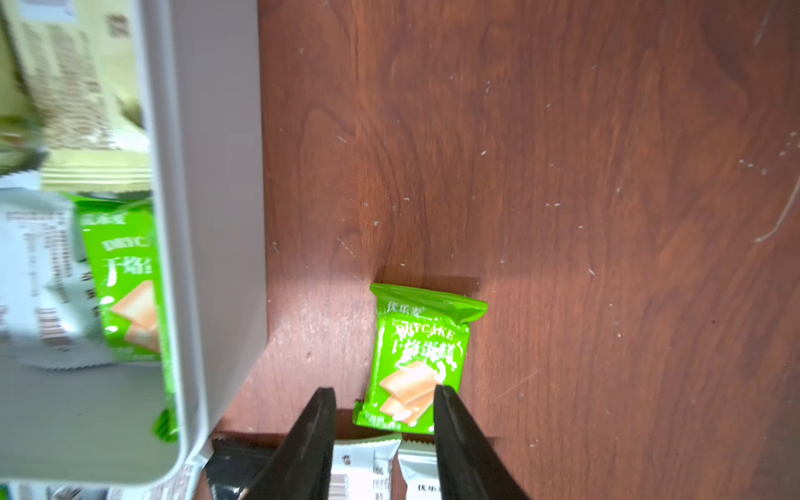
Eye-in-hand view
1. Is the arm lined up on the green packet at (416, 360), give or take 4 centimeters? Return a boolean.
True
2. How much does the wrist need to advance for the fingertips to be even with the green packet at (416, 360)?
3.2 centimeters
